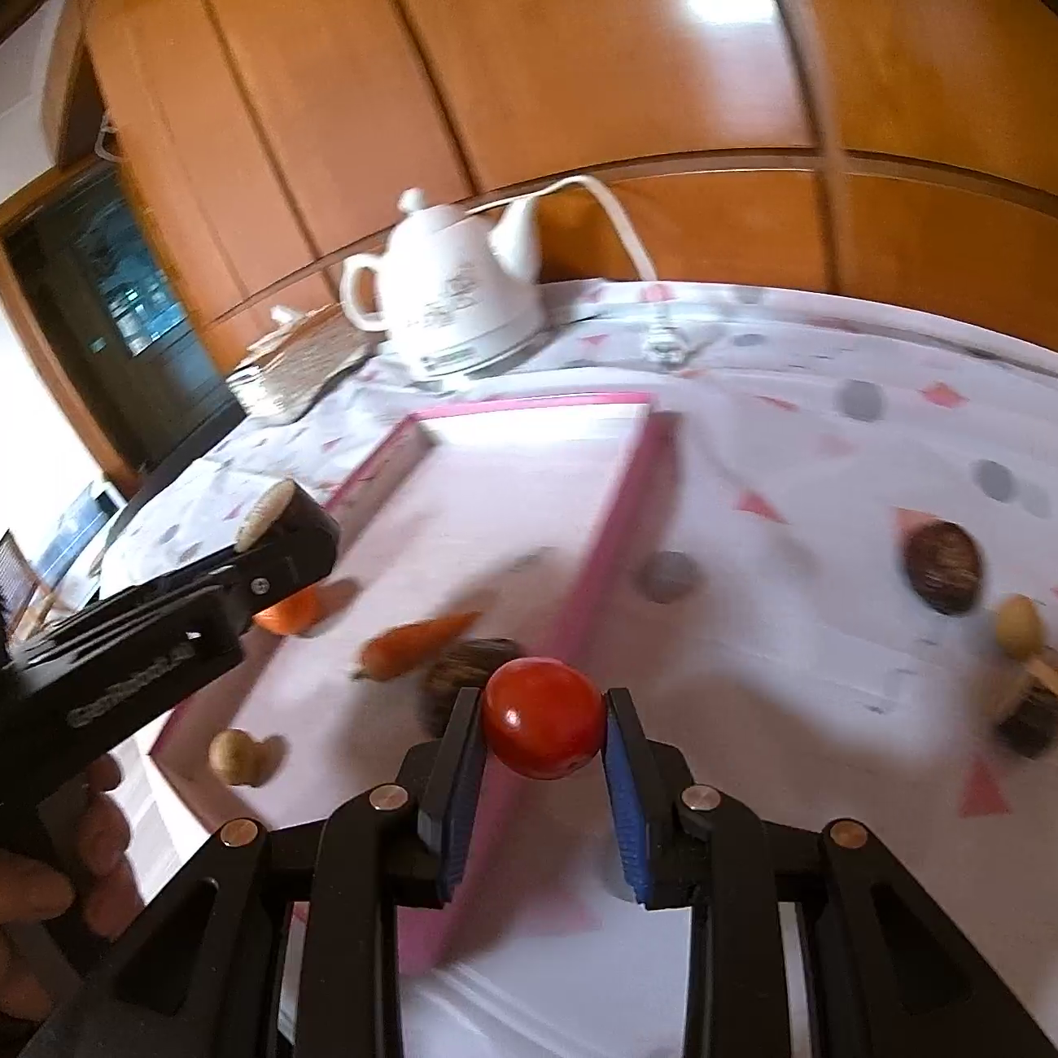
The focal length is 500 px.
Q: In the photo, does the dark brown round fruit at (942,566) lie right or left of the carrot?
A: right
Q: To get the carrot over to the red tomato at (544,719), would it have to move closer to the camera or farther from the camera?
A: closer
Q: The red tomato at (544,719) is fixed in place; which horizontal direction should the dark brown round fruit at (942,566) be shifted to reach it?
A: left
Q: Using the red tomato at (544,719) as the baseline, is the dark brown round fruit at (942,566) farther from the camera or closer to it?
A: farther
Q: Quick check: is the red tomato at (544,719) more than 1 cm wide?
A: yes
